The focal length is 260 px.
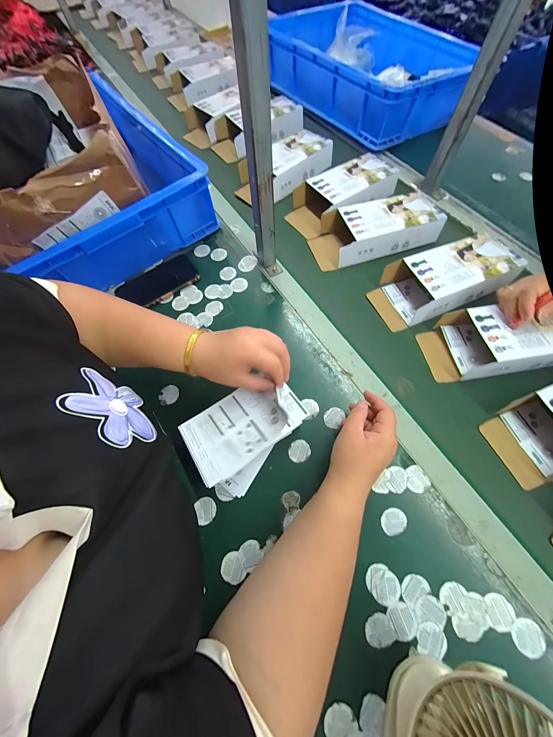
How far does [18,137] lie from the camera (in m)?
0.43

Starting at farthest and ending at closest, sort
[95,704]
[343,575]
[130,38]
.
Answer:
1. [130,38]
2. [343,575]
3. [95,704]

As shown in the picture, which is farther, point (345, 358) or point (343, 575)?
point (345, 358)

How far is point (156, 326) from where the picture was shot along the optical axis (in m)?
0.32

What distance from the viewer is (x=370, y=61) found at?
2.622 feet

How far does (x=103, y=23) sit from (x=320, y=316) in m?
1.56

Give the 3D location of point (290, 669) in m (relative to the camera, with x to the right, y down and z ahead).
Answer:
(0.012, 0.261, 0.224)

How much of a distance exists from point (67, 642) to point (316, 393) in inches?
13.50

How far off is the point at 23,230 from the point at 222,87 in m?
0.76

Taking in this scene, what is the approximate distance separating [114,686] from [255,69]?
53.3 centimetres

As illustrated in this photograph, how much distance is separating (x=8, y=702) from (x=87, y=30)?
1.84 meters

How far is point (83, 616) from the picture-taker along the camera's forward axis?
0.17 meters

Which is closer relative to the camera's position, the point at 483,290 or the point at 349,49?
the point at 483,290

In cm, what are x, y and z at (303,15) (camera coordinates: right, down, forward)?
(8.1, -106.2, 77.7)

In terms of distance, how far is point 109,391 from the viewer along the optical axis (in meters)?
0.27

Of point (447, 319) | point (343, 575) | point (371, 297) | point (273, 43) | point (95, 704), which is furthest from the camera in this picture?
point (273, 43)

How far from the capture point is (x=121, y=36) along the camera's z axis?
3.206ft

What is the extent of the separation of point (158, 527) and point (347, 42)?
1.30 metres

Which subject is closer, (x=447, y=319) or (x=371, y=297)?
(x=447, y=319)

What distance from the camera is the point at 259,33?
0.845 ft

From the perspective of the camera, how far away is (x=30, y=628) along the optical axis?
145 millimetres

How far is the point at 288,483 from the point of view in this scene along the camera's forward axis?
0.36 m

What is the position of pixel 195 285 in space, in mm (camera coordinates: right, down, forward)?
(-161, -166, 516)
